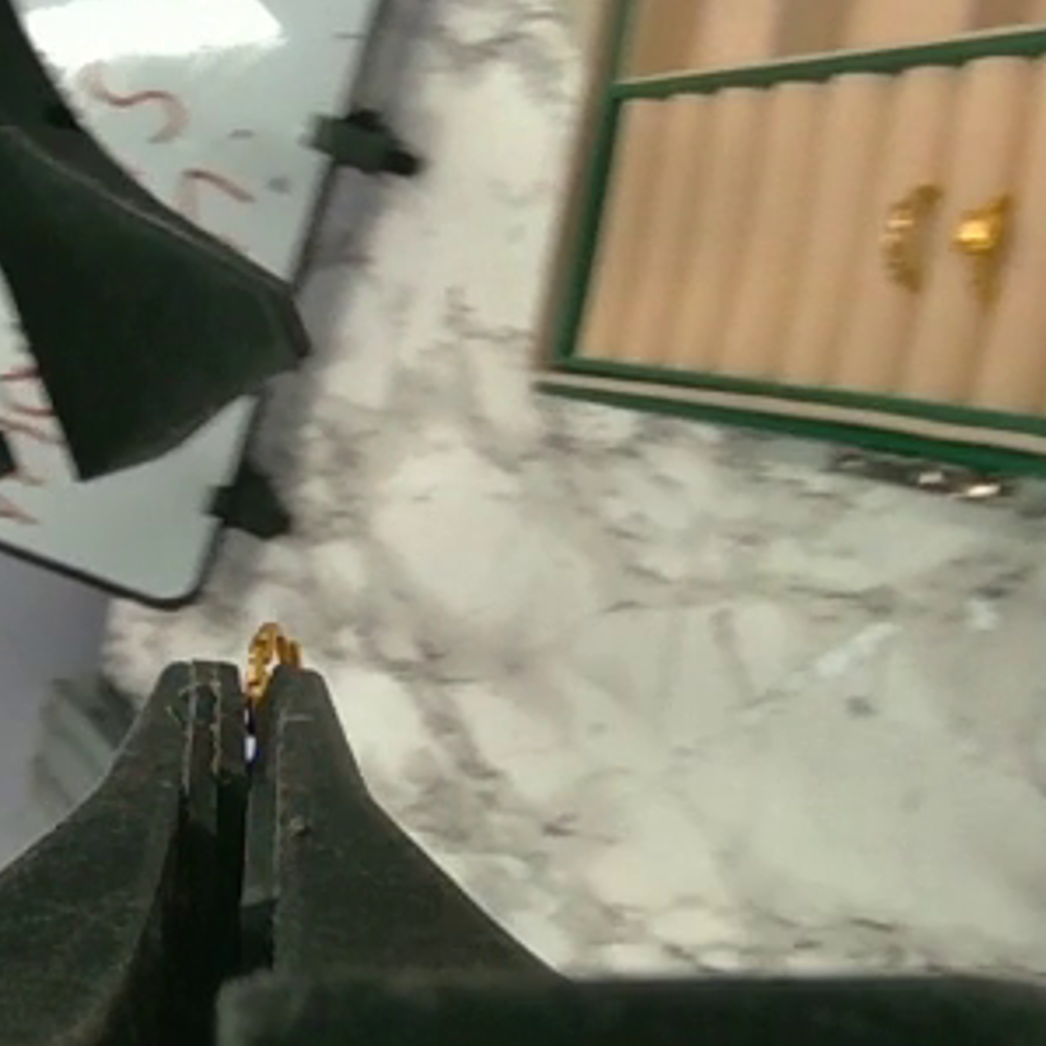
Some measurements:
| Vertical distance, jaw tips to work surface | 21 cm |
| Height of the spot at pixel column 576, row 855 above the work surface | 0 cm |
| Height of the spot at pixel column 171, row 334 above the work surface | 18 cm |
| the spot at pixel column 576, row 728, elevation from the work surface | 0 cm |
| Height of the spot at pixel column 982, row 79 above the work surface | 6 cm |
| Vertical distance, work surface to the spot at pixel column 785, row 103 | 6 cm |
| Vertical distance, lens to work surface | 28 cm |
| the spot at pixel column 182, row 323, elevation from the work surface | 18 cm |
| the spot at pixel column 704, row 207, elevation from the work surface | 6 cm |
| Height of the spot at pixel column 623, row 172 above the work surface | 6 cm |
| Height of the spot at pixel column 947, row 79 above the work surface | 6 cm |
